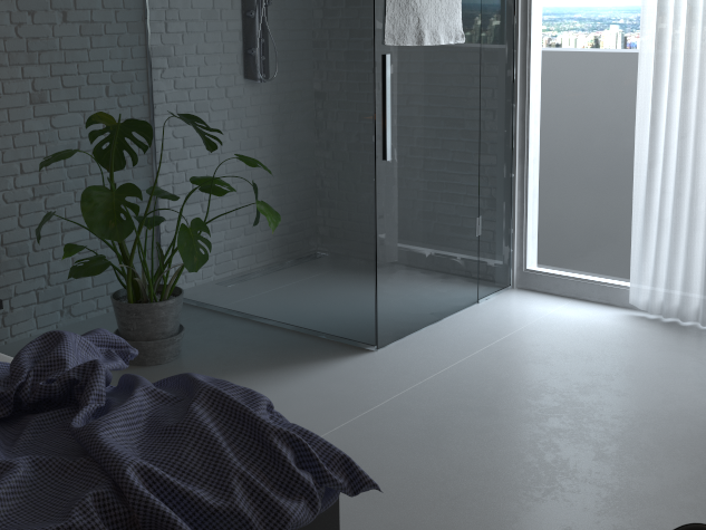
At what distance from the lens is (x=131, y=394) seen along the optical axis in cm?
222

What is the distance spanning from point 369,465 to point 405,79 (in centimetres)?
171

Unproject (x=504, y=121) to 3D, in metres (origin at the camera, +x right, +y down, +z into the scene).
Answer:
(0.76, -0.72, 4.89)

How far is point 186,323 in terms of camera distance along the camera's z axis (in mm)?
4712

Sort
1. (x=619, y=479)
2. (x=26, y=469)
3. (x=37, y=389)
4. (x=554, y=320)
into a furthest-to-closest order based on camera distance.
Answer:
1. (x=554, y=320)
2. (x=619, y=479)
3. (x=37, y=389)
4. (x=26, y=469)

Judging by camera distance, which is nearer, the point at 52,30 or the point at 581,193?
the point at 52,30

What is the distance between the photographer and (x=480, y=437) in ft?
11.3

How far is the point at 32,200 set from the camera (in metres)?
4.45

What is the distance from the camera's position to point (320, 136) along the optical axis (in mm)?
4242

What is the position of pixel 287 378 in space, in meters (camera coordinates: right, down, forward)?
(-0.26, 0.45, 4.01)

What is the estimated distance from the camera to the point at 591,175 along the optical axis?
15.9 feet

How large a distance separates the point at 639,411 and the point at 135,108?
275 centimetres

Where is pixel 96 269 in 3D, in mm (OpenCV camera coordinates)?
(-1063, 17, 4098)

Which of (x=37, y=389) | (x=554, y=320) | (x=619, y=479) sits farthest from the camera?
(x=554, y=320)

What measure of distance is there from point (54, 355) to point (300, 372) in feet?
5.70

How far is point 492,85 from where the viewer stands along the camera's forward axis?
4748 mm

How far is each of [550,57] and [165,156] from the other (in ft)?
6.51

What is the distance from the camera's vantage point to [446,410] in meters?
3.68

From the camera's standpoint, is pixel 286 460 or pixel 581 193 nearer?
pixel 286 460

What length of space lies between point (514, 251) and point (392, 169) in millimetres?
1211

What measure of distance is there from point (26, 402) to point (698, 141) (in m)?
3.17

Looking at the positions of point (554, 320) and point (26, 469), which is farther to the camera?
point (554, 320)

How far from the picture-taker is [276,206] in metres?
4.50
